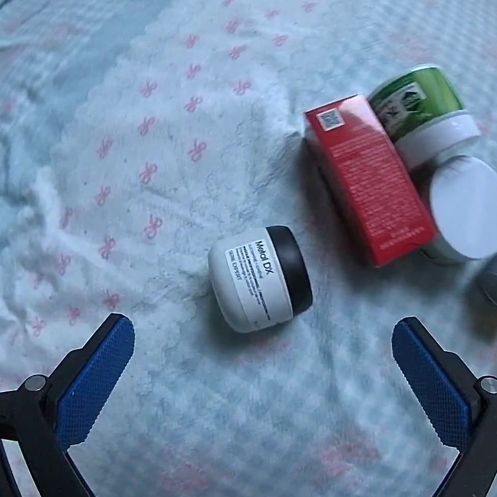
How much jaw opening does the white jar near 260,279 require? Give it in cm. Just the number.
5
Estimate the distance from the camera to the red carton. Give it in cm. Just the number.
18
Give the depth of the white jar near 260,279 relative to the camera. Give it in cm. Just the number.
15
